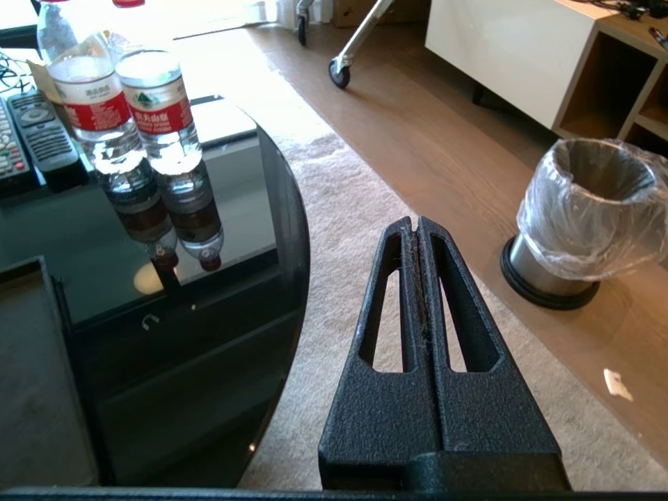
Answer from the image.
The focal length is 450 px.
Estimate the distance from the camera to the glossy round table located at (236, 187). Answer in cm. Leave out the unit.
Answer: 54.1
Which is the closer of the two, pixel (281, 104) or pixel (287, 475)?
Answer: pixel (287, 475)
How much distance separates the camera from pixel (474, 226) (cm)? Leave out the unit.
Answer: 113.6
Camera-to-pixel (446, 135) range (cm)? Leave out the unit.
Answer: 141.8
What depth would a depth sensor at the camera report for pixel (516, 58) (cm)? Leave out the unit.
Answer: 125.7
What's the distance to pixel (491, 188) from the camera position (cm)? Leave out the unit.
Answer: 124.0
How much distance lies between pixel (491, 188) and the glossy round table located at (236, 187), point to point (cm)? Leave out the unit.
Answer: 89.9
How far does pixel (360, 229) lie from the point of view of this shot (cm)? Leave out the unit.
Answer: 111.9
